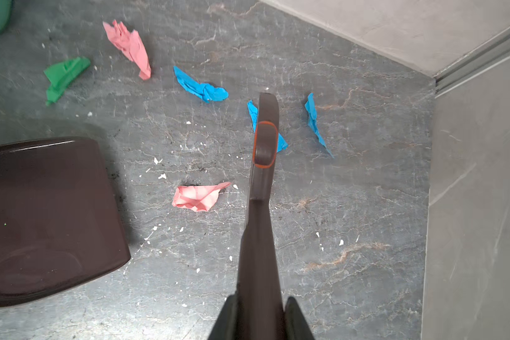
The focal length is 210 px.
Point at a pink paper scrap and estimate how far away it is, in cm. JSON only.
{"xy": [126, 40], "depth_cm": 32.2}
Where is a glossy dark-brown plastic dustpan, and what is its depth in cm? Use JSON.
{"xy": [51, 241], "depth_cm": 26.0}
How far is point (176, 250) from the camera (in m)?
0.31
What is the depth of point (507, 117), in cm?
37.9
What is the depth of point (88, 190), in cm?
28.1
